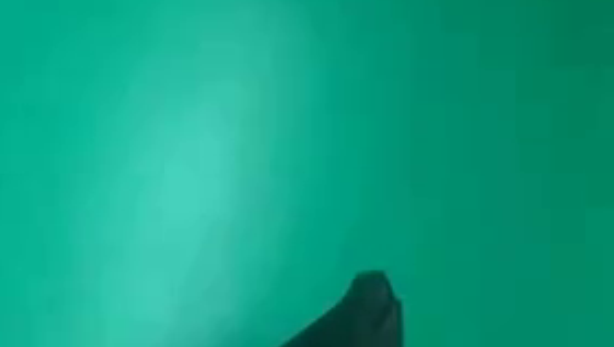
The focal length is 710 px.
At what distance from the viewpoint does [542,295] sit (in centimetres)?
23.8

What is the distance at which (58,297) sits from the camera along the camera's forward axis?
0.818 feet

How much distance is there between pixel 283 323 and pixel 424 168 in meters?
0.072

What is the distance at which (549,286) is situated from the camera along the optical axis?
0.784 feet

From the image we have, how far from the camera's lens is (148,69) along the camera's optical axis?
26.1 cm

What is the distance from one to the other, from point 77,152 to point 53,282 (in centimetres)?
4.3

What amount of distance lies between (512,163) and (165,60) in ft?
0.415

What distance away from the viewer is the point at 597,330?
0.771 feet

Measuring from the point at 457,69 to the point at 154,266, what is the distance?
0.409 ft

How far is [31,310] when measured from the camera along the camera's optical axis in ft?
0.817

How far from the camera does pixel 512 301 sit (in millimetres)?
239

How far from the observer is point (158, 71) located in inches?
10.27

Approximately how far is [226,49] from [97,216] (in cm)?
7.1

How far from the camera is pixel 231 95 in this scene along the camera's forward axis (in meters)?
0.258

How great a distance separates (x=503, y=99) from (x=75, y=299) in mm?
160

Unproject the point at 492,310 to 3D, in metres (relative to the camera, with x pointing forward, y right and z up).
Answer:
(0.239, 0.064, -0.048)

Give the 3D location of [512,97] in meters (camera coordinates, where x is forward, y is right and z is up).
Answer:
(0.252, 0.075, 0.028)

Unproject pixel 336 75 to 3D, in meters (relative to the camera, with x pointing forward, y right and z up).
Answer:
(0.257, 0.012, 0.035)
